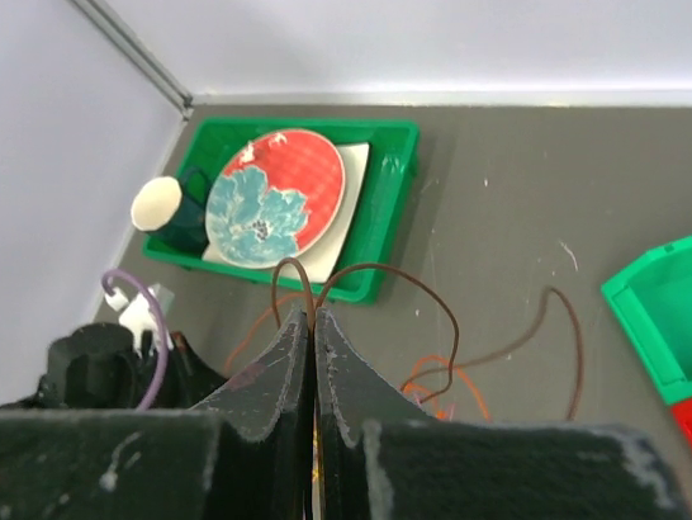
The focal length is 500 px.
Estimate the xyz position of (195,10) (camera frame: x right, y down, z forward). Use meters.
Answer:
(-0.226, -0.375, 0.726)

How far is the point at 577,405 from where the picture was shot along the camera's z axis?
19.54 inches

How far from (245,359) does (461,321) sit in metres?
0.284

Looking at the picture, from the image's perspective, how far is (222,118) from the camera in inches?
30.52

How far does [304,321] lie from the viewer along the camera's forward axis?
0.129m

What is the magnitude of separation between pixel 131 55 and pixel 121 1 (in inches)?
3.86

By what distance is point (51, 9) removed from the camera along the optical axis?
0.717m

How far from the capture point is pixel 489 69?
0.658 m

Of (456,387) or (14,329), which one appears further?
(14,329)

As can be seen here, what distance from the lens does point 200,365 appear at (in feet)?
1.866

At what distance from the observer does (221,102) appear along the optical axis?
0.910 m

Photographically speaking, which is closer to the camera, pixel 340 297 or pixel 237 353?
pixel 340 297

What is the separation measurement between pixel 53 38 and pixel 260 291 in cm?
50.5

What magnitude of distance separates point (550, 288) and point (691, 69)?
29.7 cm

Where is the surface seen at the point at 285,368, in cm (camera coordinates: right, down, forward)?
(-1.2, 2.1, 9.6)

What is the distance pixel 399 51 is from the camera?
67.9 centimetres

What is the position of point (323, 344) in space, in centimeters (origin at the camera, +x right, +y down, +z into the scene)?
(-0.5, 1.9, 11.1)

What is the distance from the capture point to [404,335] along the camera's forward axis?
0.588 meters

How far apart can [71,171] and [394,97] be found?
0.536 m

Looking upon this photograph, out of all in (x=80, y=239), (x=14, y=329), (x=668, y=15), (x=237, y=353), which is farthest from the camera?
(x=80, y=239)

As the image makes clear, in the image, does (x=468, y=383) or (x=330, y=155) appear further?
(x=330, y=155)

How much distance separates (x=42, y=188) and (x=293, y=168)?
40.6 centimetres

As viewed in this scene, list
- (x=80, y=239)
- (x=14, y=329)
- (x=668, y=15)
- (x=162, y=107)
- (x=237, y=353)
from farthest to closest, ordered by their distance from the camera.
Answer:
1. (x=162, y=107)
2. (x=80, y=239)
3. (x=14, y=329)
4. (x=237, y=353)
5. (x=668, y=15)
